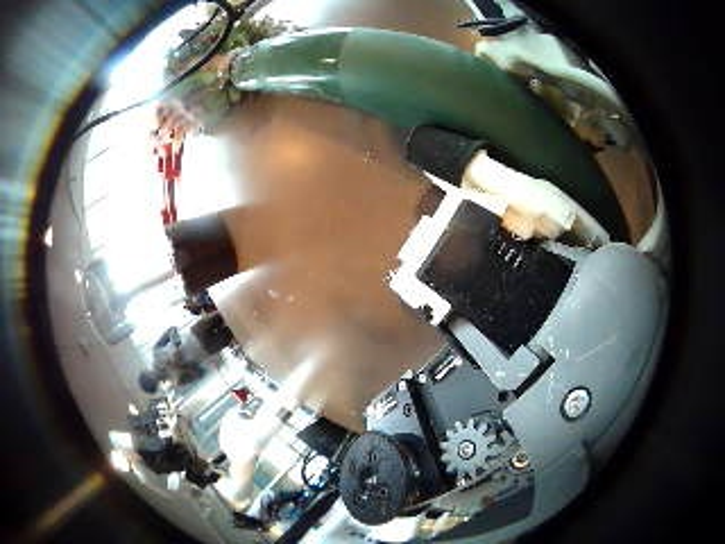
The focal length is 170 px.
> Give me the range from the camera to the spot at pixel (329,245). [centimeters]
Roughly 13.0 cm from the viewpoint.
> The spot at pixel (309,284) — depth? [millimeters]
Estimated at 160 mm.
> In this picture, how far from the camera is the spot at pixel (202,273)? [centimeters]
Approximately 19.0 cm.
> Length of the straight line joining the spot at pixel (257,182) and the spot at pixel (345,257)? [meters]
Somewhere around 0.122 m.
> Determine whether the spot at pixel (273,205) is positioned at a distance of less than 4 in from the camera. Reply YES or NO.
NO.
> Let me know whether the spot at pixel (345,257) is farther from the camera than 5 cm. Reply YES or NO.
YES.
